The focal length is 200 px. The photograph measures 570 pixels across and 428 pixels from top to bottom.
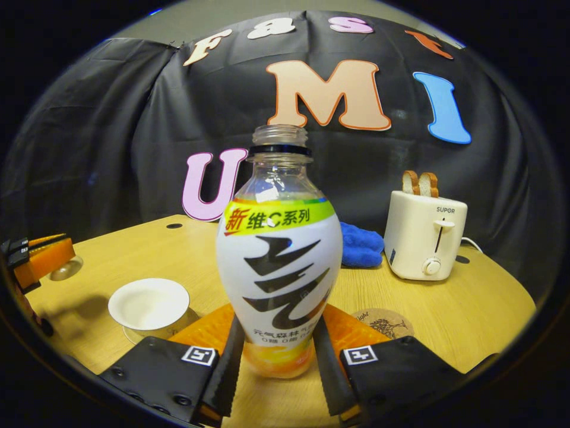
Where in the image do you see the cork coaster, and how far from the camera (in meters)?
(383, 324), 0.181 meters

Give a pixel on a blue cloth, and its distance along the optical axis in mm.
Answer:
[361, 246], 409 mm

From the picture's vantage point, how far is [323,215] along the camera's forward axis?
80 mm

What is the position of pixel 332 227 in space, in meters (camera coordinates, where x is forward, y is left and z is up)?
(0.081, -0.021, -0.007)

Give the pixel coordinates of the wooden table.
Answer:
[483, 297]

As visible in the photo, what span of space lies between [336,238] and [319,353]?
70 millimetres

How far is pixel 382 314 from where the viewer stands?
20.3cm

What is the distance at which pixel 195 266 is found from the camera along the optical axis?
0.342 metres

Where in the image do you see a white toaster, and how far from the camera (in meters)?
[424, 235], 0.265 meters

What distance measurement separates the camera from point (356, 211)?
62.3 centimetres

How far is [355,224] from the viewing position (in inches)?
25.08

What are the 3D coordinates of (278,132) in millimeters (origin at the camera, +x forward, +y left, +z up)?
(84, 3, 44)

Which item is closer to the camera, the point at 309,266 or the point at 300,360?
the point at 309,266

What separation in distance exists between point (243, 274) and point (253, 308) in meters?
0.023

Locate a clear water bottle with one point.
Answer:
[278,261]

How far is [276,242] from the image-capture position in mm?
71

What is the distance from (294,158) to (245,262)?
57 mm

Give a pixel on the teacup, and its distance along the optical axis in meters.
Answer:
[149,304], 0.141 meters

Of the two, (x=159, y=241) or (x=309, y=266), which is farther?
(x=159, y=241)

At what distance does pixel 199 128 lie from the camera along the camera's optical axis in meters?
0.731

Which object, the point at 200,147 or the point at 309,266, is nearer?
the point at 309,266

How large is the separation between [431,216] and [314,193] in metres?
0.289

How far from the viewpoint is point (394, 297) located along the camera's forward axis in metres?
0.244
